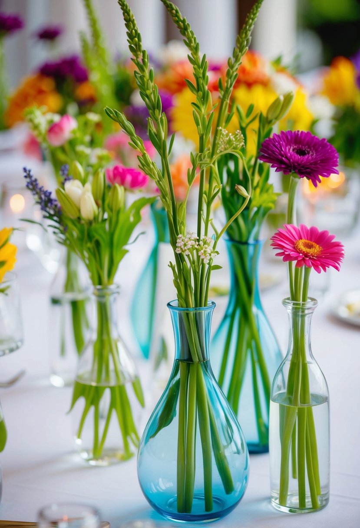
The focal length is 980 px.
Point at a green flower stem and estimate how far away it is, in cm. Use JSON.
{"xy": [300, 412], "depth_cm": 93.0}
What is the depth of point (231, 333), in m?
1.073
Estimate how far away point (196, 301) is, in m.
0.910
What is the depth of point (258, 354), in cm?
106.6
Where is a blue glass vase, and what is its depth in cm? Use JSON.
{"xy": [193, 434], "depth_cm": 91.1}
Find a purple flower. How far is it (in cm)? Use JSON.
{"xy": [301, 154], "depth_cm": 92.5}
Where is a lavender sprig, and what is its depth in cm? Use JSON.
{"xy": [43, 197], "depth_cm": 112.0}
